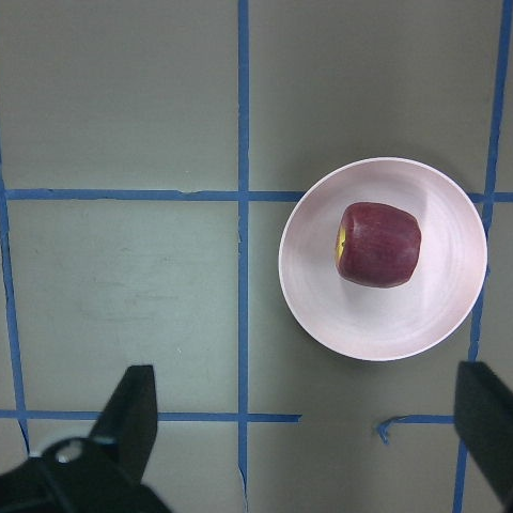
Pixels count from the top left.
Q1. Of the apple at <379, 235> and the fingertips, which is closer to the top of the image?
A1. The apple at <379, 235>.

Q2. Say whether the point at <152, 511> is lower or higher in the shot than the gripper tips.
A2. Lower.

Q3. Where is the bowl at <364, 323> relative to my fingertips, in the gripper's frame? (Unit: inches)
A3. Right by 3.1 inches; down by 4.0 inches; forward by 13.4 inches.

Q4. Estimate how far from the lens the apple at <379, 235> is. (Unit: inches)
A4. 16.6 inches.

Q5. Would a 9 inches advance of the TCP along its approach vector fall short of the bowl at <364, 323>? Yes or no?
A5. Yes.

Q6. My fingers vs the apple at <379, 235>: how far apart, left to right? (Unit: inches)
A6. Right by 3.0 inches.

